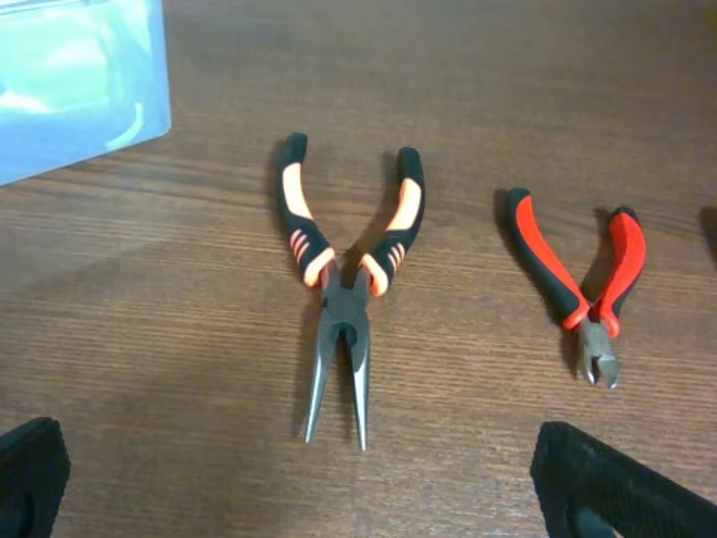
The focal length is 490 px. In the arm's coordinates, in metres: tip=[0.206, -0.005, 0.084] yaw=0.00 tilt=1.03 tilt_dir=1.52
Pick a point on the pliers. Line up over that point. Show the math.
Pliers: pixel (344, 320)
Going straight down, the gripper lands at: (277, 514)
Gap right in the image ≈ 0.026 m
Gap up in the image ≈ 0.074 m
Image right, in the arm's axes = (cos(yaw), sin(yaw)) = (cos(0.00), sin(0.00)) = (1.000, 0.000)
Image up, in the arm's axes = (-sin(yaw), cos(yaw)) = (0.000, 1.000)
Move = gap right × image right + gap up × image up = 0.026 × (1.000, 0.000) + 0.074 × (0.000, 1.000) = (0.026, 0.074) m
New position = tip + move = (0.206, -0.005) + (0.026, 0.074) = (0.232, 0.069) m
Distance to move = √(0.026² + 0.074²) = 0.078 m
Already lined up (within 0.02 m)? 0.078 ≥ 0.02, so no
